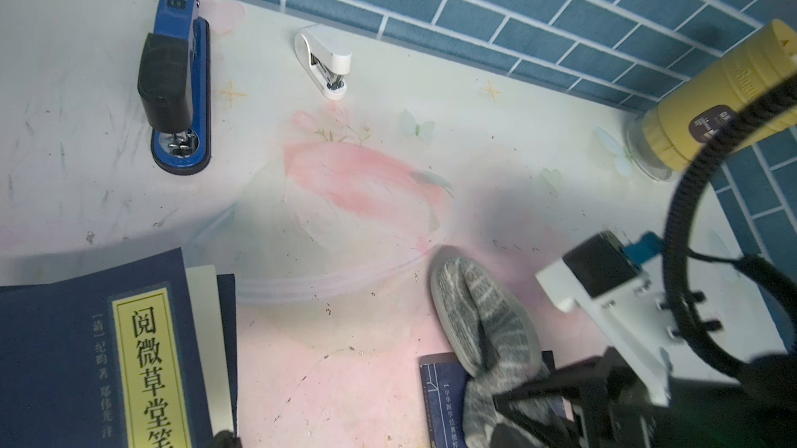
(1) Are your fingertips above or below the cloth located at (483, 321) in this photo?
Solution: Below
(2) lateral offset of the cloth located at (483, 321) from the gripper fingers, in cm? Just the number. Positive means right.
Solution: 10.3
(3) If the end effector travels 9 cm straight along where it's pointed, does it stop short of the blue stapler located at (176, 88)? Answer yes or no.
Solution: Yes
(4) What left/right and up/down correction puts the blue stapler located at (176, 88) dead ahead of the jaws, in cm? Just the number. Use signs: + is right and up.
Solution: [-12.4, 9.7]
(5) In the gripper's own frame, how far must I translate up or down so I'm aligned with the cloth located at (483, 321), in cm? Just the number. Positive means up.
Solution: -7.1
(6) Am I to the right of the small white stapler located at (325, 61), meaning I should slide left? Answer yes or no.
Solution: Yes
